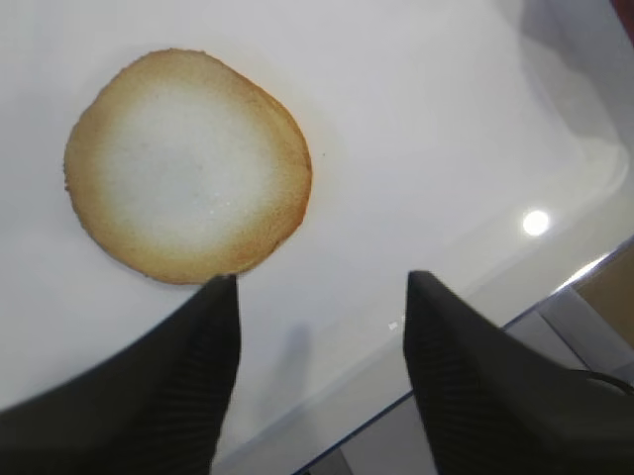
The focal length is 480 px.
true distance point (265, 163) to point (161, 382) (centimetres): 13.9
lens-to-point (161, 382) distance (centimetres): 7.0
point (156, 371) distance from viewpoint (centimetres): 7.4
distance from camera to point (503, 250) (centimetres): 23.6
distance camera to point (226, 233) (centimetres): 20.6
